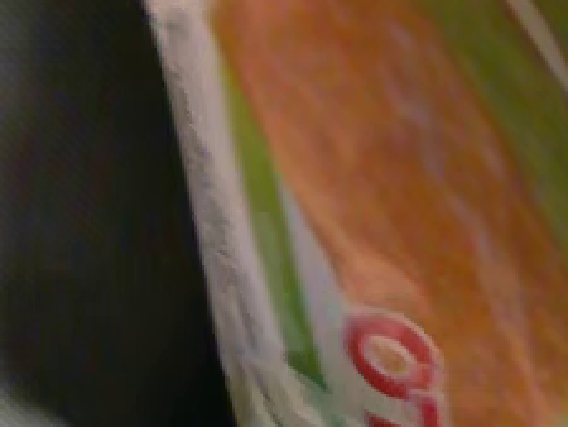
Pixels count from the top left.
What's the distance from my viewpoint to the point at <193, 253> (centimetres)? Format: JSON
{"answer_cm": 10.2}

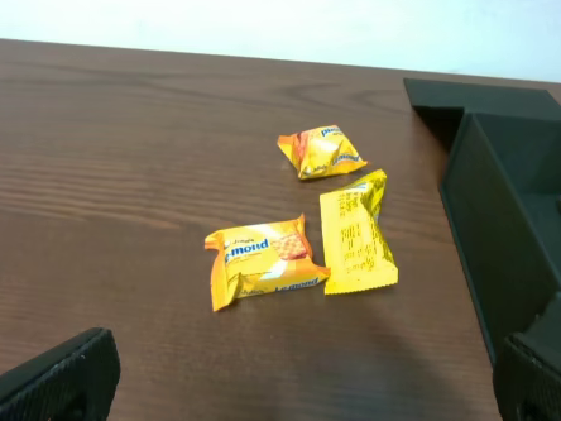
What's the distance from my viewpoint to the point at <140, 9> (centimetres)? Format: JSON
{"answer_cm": 57.8}

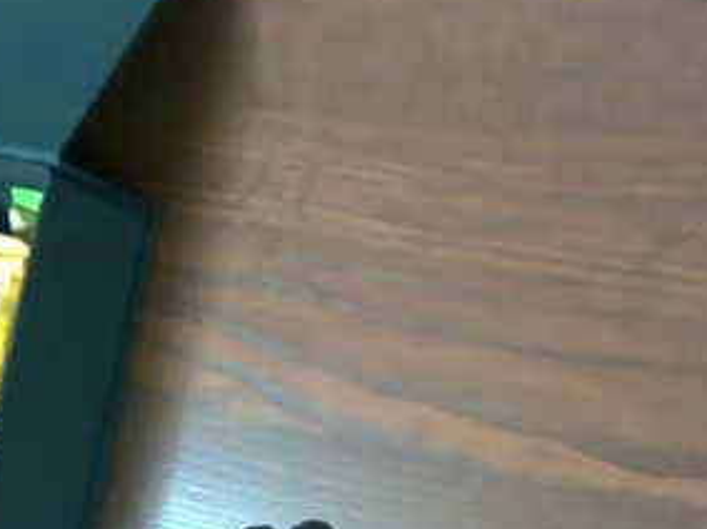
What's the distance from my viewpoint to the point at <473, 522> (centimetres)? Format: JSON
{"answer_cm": 30.9}

